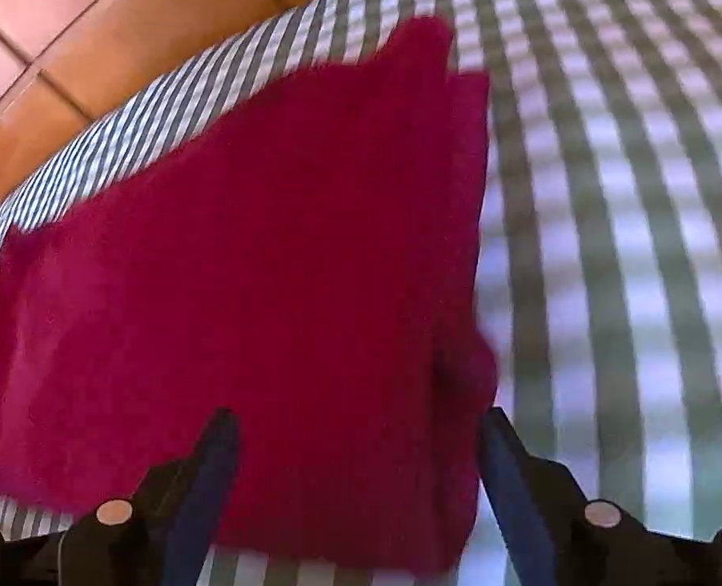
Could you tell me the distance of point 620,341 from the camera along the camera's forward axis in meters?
0.158

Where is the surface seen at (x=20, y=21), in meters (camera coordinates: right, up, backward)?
(-0.490, 0.397, -0.502)

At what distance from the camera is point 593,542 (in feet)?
0.222

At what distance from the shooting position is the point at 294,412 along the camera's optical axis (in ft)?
0.643

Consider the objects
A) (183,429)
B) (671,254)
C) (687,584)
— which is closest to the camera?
(687,584)

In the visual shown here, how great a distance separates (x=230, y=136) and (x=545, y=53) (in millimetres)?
210

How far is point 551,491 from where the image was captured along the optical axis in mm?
81

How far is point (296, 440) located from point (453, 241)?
0.343 ft

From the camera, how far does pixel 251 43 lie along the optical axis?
17.51 inches

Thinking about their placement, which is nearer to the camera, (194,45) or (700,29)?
(700,29)

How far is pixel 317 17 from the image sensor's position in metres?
0.407

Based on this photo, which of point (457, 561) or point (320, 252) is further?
point (320, 252)

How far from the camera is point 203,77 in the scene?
1.500 feet

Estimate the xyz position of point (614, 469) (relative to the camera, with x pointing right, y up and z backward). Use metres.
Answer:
(0.084, -0.058, -0.139)

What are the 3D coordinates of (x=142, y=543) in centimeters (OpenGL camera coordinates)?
(-3.7, -4.3, -7.0)

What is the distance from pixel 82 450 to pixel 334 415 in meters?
0.177

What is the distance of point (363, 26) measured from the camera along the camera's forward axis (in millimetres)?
356

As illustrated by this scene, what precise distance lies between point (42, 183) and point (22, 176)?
321mm

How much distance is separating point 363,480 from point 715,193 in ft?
0.603

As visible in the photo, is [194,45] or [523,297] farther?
[194,45]

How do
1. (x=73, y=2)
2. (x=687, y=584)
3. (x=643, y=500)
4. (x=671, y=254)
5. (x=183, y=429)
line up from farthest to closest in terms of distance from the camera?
(x=73, y=2) > (x=183, y=429) > (x=671, y=254) > (x=643, y=500) > (x=687, y=584)

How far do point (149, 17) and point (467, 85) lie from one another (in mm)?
486

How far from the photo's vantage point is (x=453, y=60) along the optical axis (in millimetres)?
280
